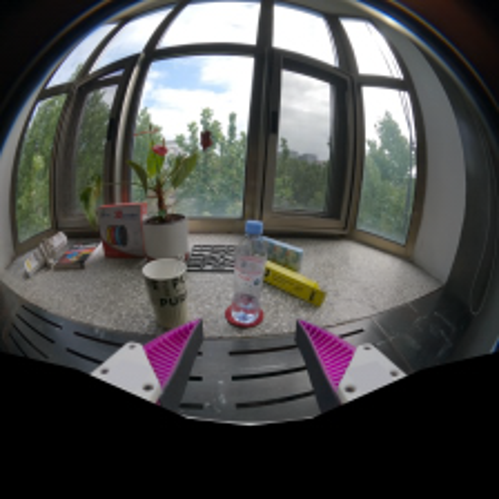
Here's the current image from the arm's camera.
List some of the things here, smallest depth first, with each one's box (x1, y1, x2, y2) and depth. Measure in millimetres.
1. white paper cup: [143, 258, 187, 330], 320 mm
2. clear plastic water bottle: [232, 221, 267, 323], 353 mm
3. yellow box: [265, 261, 325, 307], 527 mm
4. green potted plant: [80, 127, 212, 258], 588 mm
5. white flower pot: [143, 214, 189, 258], 597 mm
6. red and white box: [98, 203, 147, 258], 620 mm
7. light blue box: [263, 236, 303, 272], 664 mm

